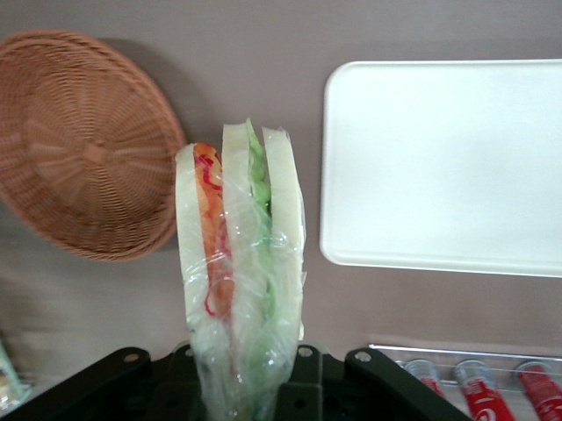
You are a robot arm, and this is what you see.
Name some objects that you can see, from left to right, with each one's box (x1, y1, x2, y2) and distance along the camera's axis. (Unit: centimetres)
1. brown wicker basket: [0, 30, 185, 260], 45.3 cm
2. white tray: [321, 60, 562, 276], 41.7 cm
3. red soda can: [454, 360, 515, 421], 51.2 cm
4. red soda can: [516, 361, 562, 421], 49.6 cm

